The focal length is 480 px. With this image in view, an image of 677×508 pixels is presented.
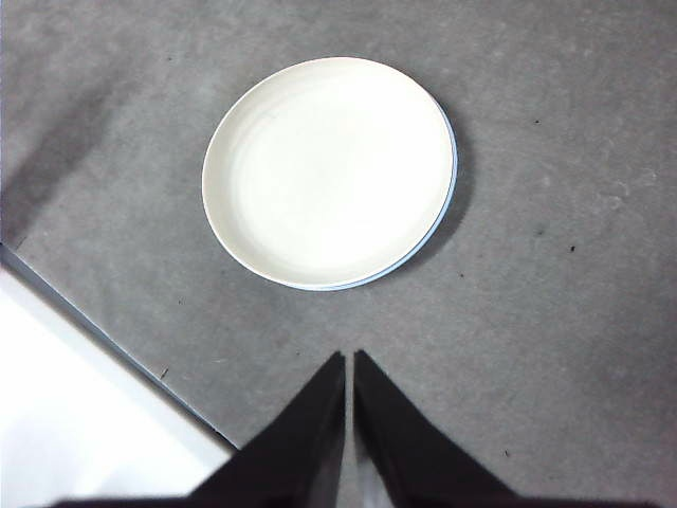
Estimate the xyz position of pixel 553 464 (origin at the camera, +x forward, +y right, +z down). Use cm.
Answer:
(30.5, 13.2, 13.5)

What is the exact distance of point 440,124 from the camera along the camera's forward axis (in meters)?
0.374

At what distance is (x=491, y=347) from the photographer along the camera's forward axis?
0.335 meters

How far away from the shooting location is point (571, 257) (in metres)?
0.339

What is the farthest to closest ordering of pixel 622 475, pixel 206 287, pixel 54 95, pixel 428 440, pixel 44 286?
pixel 54 95 > pixel 44 286 > pixel 206 287 > pixel 622 475 > pixel 428 440

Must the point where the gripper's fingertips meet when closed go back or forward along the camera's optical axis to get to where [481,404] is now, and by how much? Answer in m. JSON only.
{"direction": "forward", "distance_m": 0.202}

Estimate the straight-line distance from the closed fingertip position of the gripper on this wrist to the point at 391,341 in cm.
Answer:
23.7

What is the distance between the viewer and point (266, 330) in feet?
1.262

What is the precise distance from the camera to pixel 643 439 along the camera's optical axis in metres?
0.297

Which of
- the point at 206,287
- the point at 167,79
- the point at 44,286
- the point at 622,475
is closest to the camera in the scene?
the point at 622,475

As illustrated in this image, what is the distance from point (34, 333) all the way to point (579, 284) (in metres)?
0.461

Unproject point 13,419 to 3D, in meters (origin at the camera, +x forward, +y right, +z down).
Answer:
(0.412, -0.288, 0.145)

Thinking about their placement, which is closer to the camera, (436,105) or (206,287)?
(436,105)

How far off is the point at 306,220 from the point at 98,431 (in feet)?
0.788

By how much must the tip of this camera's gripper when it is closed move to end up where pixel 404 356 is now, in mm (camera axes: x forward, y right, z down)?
(226, 41, 46)

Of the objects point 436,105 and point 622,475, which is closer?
point 622,475

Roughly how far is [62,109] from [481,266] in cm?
47.3

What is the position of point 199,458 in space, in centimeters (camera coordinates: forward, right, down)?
(36.2, -11.1, 15.6)

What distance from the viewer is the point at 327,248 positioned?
383 mm

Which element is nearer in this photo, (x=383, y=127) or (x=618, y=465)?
(x=618, y=465)

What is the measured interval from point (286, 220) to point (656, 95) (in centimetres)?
30.3

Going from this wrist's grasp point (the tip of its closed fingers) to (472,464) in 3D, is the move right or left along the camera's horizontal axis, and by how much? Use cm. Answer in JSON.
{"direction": "right", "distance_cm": 1.8}

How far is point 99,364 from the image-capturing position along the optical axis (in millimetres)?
410

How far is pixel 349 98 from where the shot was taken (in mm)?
419

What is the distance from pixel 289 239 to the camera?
0.394 metres

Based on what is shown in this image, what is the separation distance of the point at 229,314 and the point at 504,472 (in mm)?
236

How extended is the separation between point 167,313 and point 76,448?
12.7 cm
